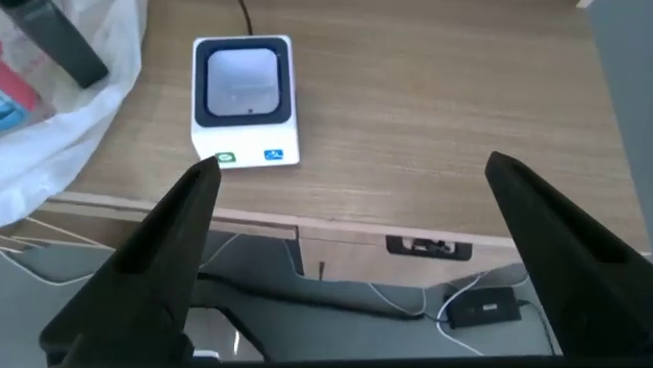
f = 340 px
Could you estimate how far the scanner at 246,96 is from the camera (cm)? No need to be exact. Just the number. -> 31
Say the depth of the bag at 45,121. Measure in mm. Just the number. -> 300
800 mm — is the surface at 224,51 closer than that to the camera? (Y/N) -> Y
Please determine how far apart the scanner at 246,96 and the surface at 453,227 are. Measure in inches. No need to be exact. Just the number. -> 10
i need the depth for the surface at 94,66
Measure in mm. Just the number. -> 339
